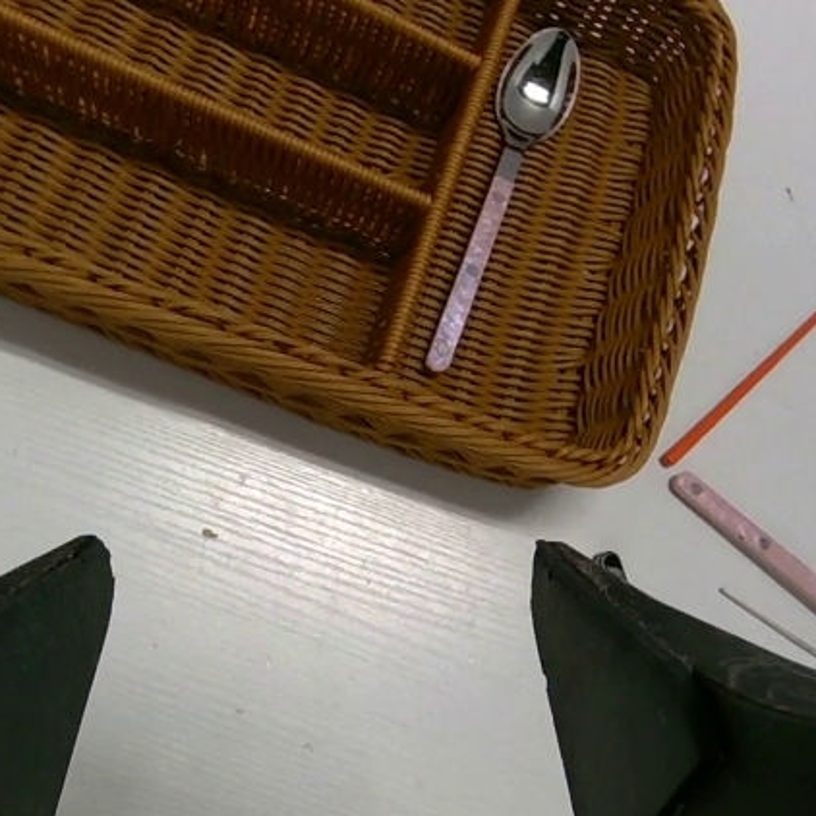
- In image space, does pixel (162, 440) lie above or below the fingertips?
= above
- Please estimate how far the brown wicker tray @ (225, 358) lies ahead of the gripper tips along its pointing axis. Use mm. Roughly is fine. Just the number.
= 151
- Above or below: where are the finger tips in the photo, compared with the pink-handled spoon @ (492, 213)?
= below
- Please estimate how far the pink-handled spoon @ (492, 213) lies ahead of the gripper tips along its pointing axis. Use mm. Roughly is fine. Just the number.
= 273
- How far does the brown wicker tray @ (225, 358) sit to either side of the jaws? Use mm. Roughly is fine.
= left 45
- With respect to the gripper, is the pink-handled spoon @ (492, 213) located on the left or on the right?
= right
